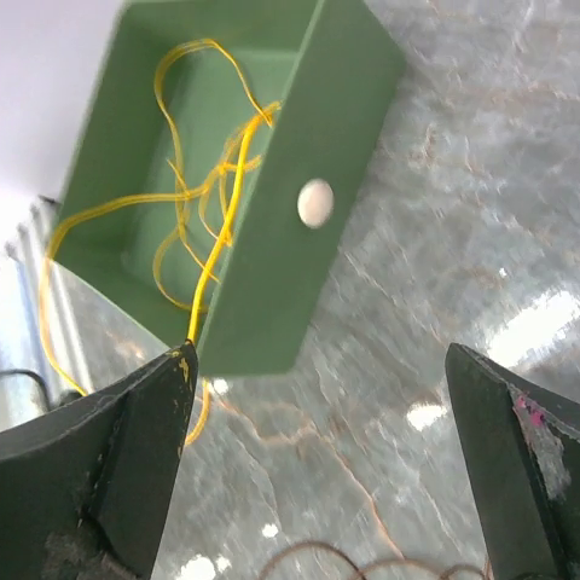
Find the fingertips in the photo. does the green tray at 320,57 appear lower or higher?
Higher

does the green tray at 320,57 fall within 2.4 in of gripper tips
No

